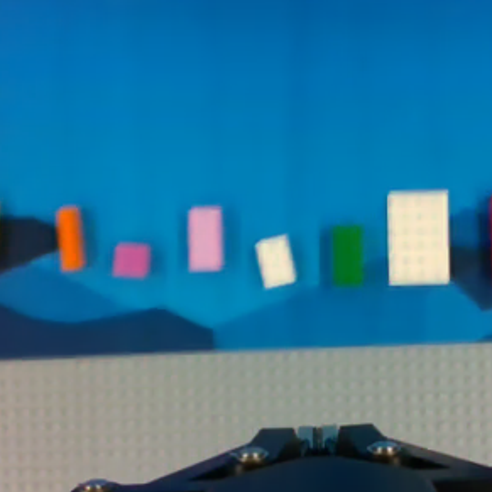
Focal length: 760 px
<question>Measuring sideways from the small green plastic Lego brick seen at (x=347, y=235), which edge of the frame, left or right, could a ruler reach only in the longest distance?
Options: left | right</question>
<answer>left</answer>
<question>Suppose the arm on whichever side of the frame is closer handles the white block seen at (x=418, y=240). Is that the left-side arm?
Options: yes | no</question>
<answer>no</answer>
